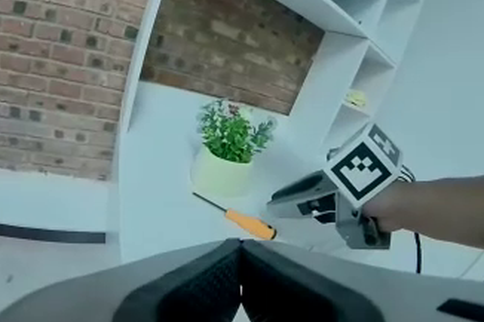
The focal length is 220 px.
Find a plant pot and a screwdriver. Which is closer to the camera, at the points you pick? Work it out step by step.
Plant pot: at (216, 177), depth ≈ 43.3 cm
Screwdriver: at (256, 227), depth ≈ 37.1 cm
Depths: 37.1 < 43.3
Answer: screwdriver
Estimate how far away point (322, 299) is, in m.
0.053
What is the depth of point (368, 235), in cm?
26.5
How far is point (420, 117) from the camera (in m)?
0.977
